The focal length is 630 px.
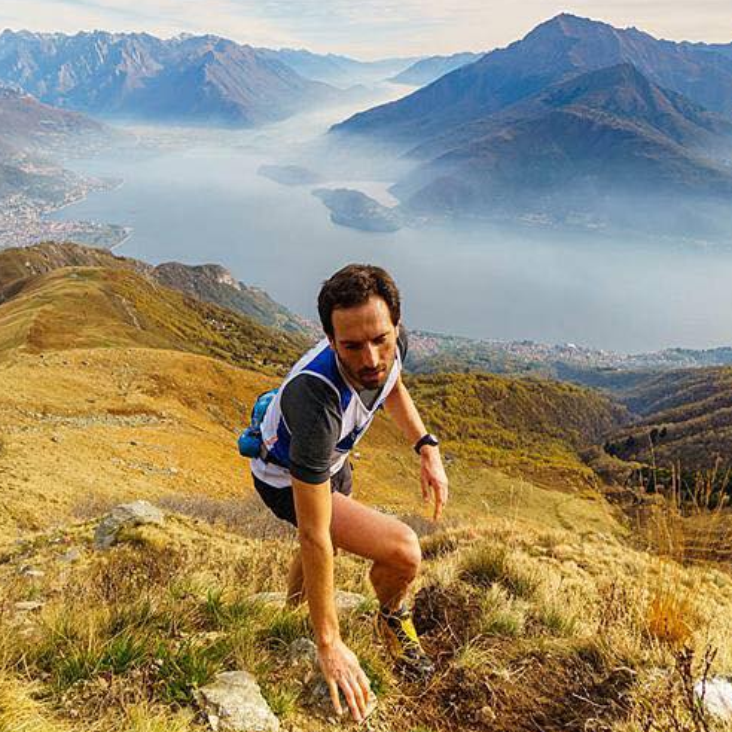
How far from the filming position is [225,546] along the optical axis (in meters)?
9.81

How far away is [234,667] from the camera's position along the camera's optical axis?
3.65 m

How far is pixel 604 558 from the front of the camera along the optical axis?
34.7ft

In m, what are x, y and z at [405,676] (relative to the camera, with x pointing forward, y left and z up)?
(3.86, -0.22, -1.83)

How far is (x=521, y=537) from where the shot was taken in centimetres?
1137

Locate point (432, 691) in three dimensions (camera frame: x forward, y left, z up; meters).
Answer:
(3.73, -0.36, -1.84)

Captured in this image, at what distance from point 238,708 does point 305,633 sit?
90 centimetres

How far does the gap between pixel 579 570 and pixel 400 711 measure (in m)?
6.40

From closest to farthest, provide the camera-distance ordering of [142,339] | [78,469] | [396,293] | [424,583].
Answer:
[396,293], [424,583], [78,469], [142,339]

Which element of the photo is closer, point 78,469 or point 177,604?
point 177,604

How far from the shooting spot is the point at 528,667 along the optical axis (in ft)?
13.3

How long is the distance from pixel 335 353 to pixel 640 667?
8.47 feet

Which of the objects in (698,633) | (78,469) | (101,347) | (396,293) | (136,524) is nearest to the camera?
(396,293)

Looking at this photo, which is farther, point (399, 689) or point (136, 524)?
point (136, 524)

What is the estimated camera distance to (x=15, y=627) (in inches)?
157

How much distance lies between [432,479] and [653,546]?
175 cm

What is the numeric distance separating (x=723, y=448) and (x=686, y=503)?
295ft

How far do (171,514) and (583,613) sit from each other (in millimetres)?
8983

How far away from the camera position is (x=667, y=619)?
431 cm

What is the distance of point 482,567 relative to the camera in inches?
232

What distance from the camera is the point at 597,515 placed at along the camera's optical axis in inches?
2046

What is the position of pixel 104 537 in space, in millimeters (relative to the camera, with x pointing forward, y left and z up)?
(9930, 4153, -2723)

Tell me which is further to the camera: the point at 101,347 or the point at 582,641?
the point at 101,347
